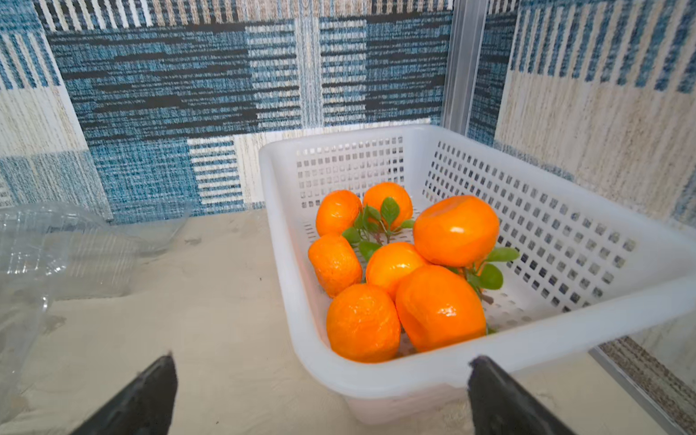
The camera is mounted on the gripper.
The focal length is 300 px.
what depth is the spot at (4, 400) at
Reply in plain English. That's 22.3 centimetres.
what depth is the spot at (520, 357) at
Reply in plain English. That's 14.5 centimetres.
what depth is the spot at (569, 234) at
Reply in plain English. That's 27.8 centimetres.
what depth is the spot at (346, 147) at
Reply in plain English. That's 44.0 centimetres.
